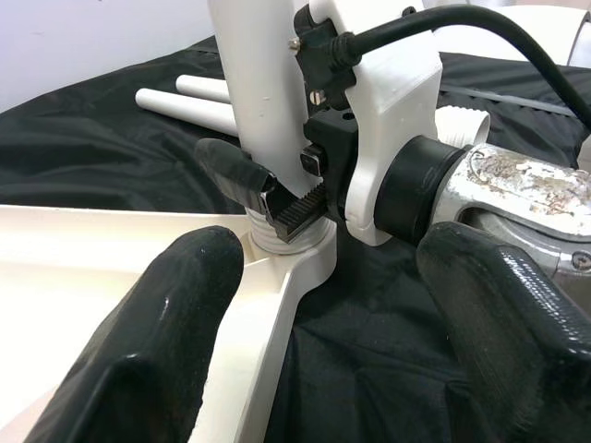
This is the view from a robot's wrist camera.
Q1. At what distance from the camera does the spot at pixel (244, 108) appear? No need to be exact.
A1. I'd say 19 cm.

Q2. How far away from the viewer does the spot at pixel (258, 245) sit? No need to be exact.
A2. About 24 cm.

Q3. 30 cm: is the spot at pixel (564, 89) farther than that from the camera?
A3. nope

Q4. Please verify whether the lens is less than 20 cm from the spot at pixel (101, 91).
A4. nope

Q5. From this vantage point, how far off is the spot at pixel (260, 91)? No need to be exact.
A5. About 18 cm from the camera.

